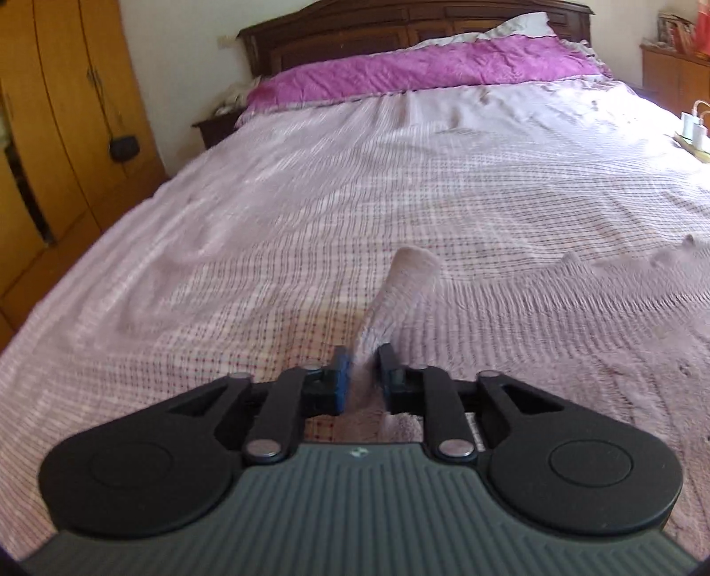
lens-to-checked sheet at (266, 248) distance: 31cm
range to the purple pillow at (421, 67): 109cm
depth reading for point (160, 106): 182cm
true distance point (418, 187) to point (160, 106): 235cm
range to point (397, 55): 113cm
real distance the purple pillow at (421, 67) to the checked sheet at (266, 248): 115cm
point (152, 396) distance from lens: 19cm
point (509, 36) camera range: 118cm
